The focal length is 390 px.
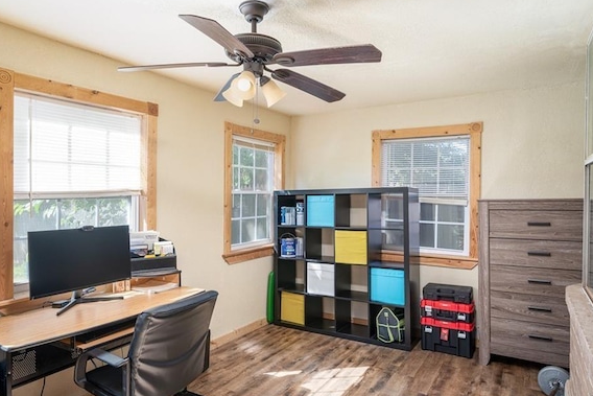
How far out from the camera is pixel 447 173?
4.28m

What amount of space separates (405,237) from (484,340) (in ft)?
3.72

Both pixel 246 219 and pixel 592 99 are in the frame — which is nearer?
pixel 592 99

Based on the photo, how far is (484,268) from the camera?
358 cm

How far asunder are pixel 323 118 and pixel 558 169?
2.58 m

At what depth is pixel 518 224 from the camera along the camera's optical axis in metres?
3.45

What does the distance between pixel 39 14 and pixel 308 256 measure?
3.33 meters

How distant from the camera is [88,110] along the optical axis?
2.84m

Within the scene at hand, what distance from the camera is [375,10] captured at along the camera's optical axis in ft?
7.22

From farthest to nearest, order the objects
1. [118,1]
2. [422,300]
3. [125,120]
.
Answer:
[422,300] > [125,120] > [118,1]

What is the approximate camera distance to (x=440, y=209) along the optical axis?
4.33 meters

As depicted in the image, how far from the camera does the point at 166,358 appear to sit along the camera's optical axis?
209cm

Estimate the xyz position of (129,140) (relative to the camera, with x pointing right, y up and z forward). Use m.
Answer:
(-1.37, 0.47, 3.16)

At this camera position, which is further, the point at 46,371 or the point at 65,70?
the point at 65,70

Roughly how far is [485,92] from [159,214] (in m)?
3.40

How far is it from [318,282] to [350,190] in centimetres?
109

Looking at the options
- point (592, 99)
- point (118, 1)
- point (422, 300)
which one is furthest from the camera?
point (422, 300)

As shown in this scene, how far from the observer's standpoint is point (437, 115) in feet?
14.0

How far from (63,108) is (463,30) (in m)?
2.73

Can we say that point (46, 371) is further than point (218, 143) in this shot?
No

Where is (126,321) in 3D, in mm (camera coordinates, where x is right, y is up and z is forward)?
(-1056, -767, 2409)

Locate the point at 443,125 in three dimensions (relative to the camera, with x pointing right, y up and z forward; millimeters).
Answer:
(1578, 776, 4233)

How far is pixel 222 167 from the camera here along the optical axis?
4039mm
